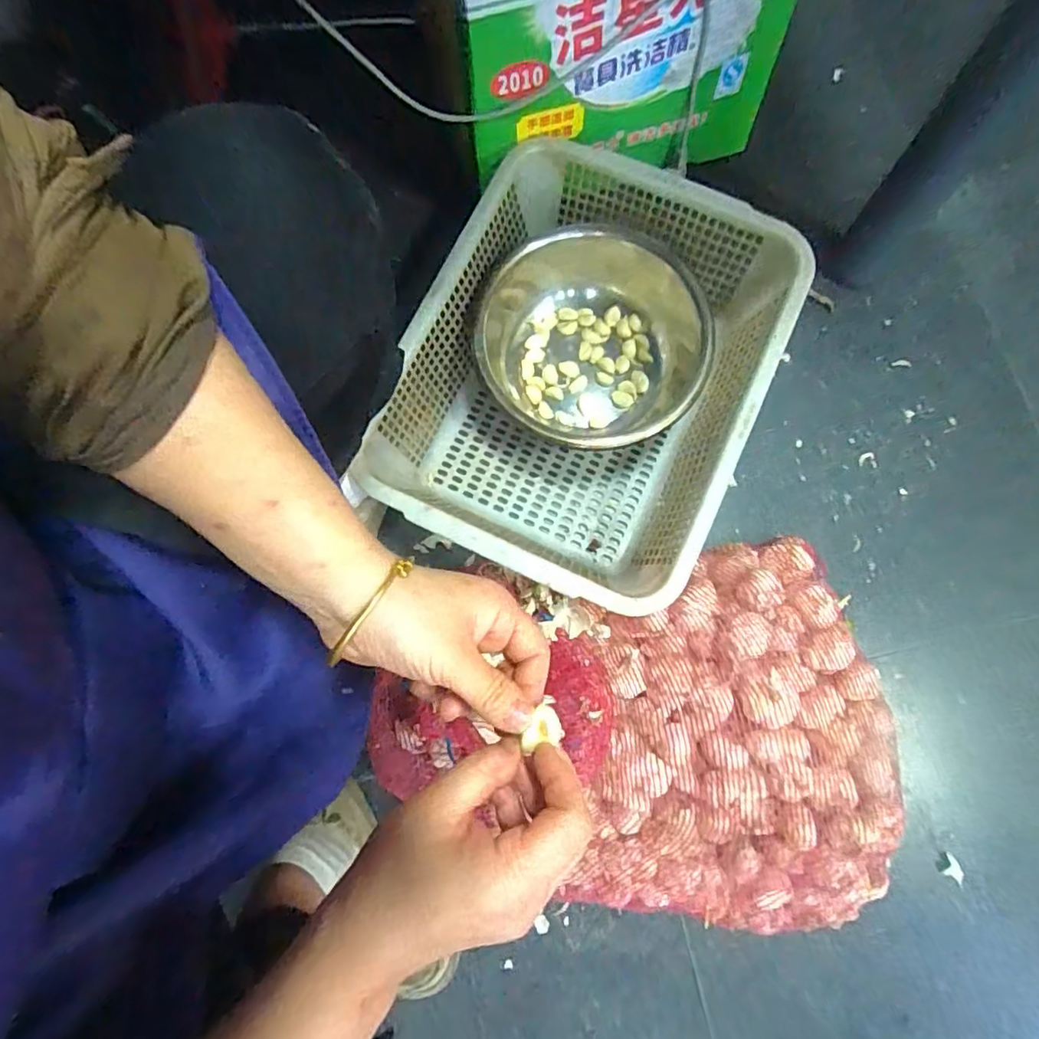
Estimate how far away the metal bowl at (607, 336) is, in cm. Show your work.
Edge pixels: (471, 336), (714, 336)
True size ≈ 29.8 cm
Size in the image = 714 − 471 = 243 px
Focal length ≈ 570 px
Depth = focal length × true size ÷ size in the image = 570 × 29.8 ÷ 243 = 69.9 cm
